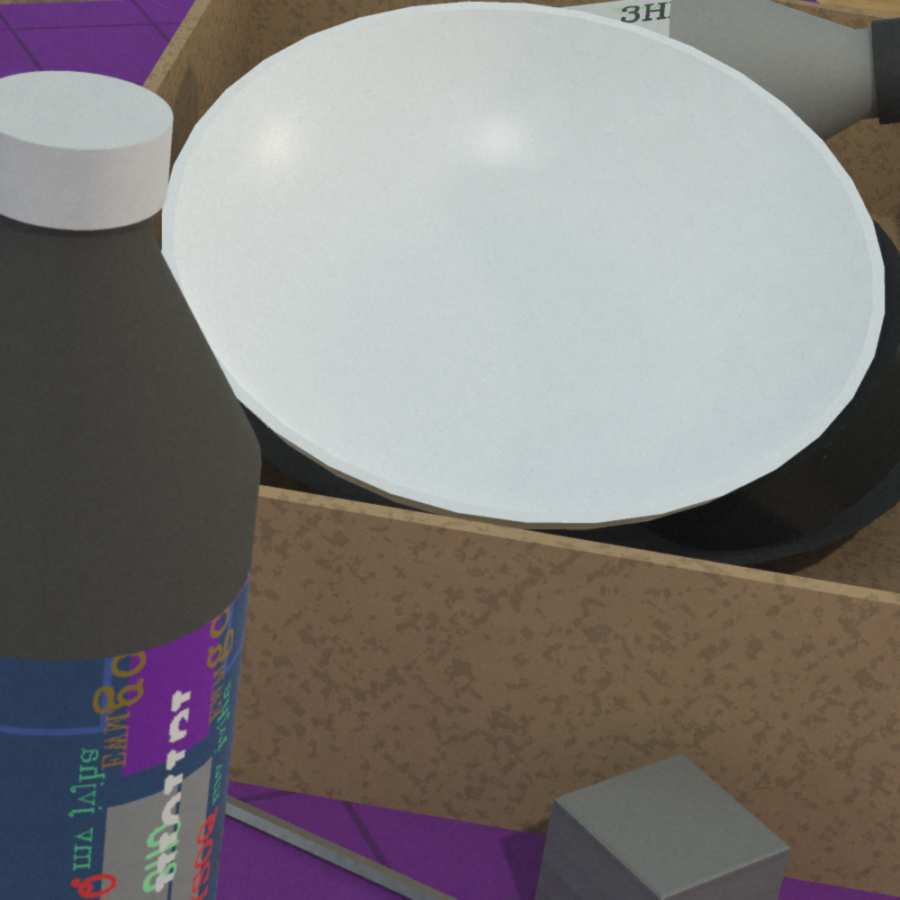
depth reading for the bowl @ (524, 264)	64 cm
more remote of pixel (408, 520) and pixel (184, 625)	pixel (408, 520)
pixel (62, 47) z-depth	91 cm
